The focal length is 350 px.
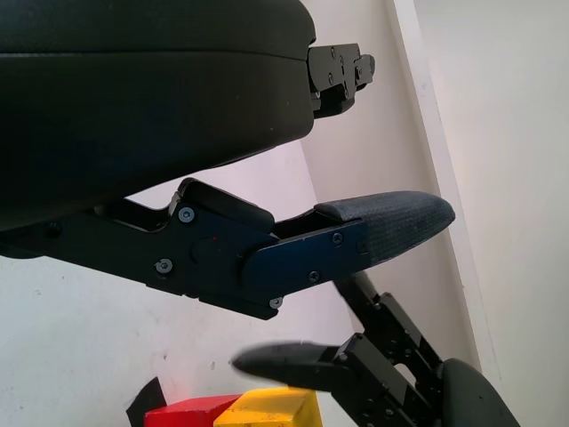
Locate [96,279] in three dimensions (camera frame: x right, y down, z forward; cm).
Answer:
(-10.3, 3.8, 19.1)

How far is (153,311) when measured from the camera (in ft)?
0.73

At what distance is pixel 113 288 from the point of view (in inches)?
7.84

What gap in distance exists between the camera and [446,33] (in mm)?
565

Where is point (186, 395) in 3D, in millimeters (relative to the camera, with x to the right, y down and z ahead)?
(-66, 125, 233)

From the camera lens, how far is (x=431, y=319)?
633mm

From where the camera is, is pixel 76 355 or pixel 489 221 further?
pixel 489 221

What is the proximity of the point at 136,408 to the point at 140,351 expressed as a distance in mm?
30

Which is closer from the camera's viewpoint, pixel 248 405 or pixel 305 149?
pixel 248 405

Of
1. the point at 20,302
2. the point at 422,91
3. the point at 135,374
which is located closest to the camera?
the point at 20,302

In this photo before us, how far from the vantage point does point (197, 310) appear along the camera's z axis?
266mm

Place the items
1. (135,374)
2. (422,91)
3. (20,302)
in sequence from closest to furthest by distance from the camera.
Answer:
(20,302)
(135,374)
(422,91)

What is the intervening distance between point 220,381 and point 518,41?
0.64 meters

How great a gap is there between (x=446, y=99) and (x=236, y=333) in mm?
512

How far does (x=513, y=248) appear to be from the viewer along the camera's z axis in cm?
60.8

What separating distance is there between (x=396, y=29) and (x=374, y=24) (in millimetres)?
37

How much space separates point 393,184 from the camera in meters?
0.60

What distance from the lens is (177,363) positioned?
0.762 ft

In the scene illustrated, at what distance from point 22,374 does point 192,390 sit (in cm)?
11.7

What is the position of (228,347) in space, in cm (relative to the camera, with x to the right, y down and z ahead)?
(-4.6, 11.5, 29.2)

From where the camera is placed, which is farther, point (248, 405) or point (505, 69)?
point (505, 69)

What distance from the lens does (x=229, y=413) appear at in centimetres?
18.6

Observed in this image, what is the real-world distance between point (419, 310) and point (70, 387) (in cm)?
59.4
